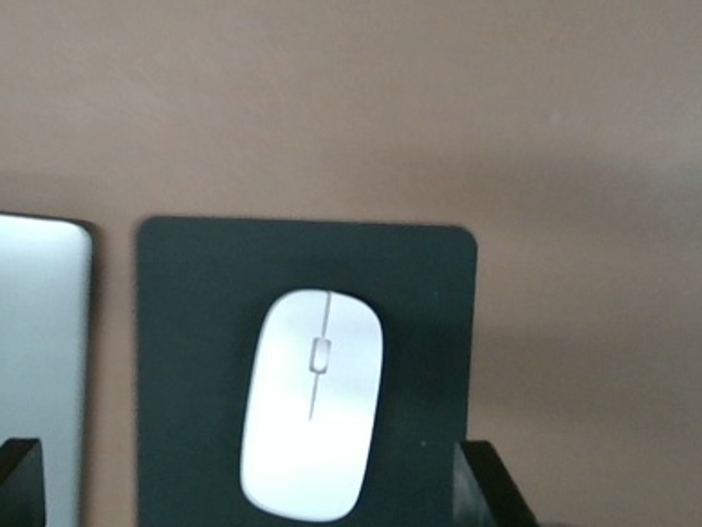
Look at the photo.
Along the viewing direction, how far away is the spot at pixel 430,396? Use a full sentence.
Measured from the camera, the spot at pixel 430,396 is 34.4 cm away.

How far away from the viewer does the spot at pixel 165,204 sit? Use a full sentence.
The distance from the camera to the spot at pixel 165,204 is 32.6 cm.

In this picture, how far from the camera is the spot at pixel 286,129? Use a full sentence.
The distance from the camera to the spot at pixel 286,129 is 32.1 cm.

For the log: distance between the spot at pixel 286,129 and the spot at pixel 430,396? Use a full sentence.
The estimated distance from the spot at pixel 430,396 to the spot at pixel 286,129 is 14.4 cm.

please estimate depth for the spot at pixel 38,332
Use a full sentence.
Judging by eye, the spot at pixel 38,332 is 32.8 cm from the camera.

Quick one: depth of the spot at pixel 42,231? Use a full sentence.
The photo places the spot at pixel 42,231 at a depth of 31.9 cm.

